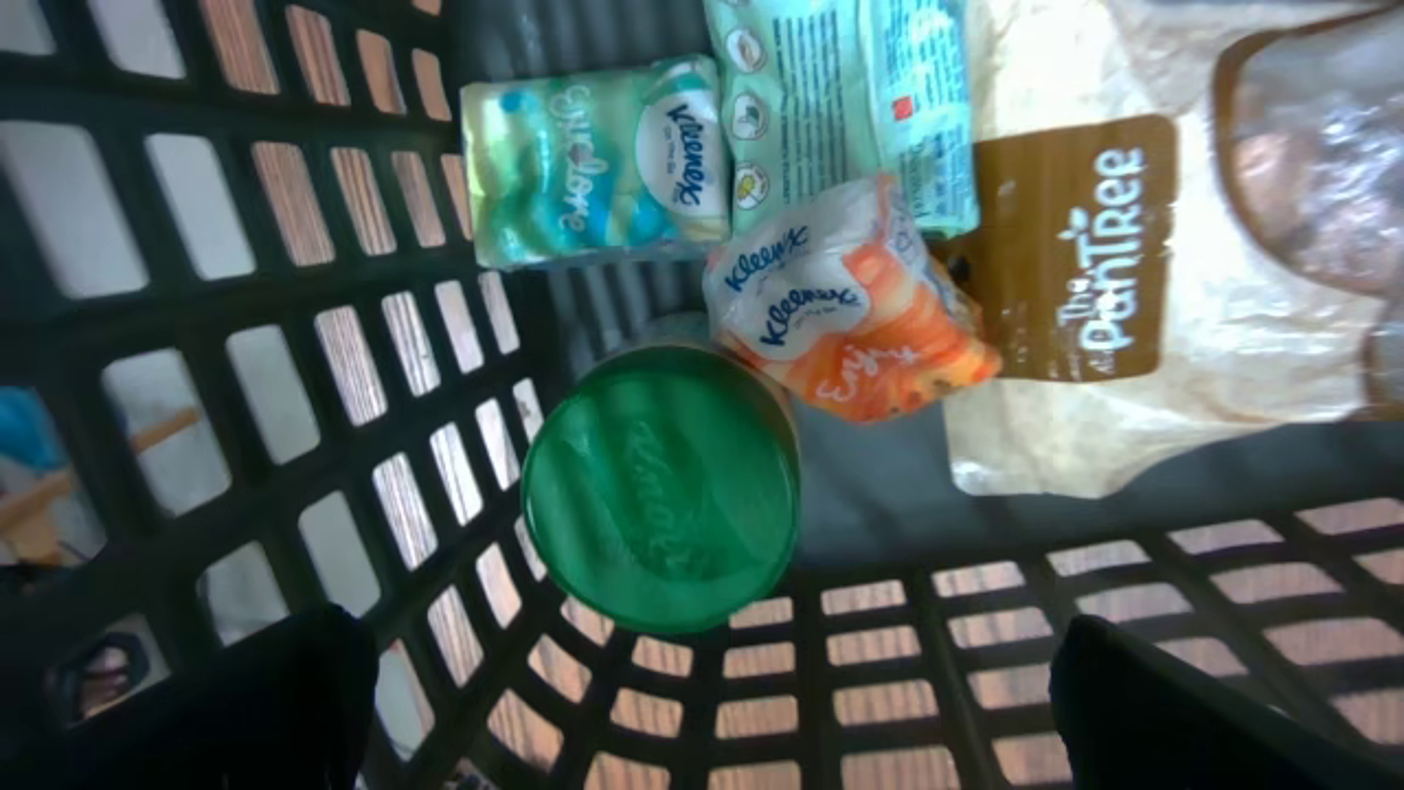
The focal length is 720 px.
Suppose the robot wants the basket at 290,343 dead centre in its view. Should it rotate the camera right or left?
Options: right | left
-> left
Sliding a ruler held flat across the picture from its bottom edge upward, which of the green lid or the orange-and-white Kleenex pack does the ruler reach first?
Options: the green lid | the orange-and-white Kleenex pack
-> the green lid
